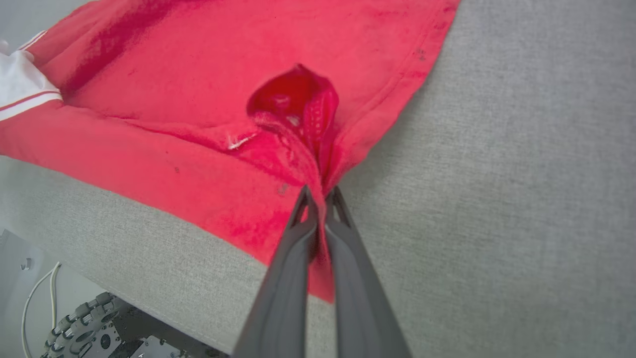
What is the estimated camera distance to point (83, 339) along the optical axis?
38.0 centimetres

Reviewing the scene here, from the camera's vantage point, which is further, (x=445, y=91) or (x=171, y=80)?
(x=171, y=80)

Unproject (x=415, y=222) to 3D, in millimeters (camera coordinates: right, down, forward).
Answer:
(62, 30, 153)

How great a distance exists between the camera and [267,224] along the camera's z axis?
170 millimetres

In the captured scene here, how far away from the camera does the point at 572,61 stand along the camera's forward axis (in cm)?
15.2

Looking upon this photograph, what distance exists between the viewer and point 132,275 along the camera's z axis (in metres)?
0.207

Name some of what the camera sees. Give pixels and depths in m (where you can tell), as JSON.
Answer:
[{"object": "white cable", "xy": [27, 304]}, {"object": "dark toothed wheel", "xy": [79, 328], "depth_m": 0.378}]

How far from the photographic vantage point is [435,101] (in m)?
0.164

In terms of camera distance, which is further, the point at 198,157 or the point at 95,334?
the point at 95,334

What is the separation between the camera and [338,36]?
19.2 cm

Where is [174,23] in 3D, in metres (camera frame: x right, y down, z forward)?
(-0.147, -0.156, 0.245)

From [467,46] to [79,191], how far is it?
362 millimetres

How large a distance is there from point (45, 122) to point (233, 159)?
0.186m

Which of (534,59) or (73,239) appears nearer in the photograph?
(534,59)

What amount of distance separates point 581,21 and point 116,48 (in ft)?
1.345

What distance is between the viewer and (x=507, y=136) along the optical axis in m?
0.150

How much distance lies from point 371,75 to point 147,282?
24.7 cm

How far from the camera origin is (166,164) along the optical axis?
187mm
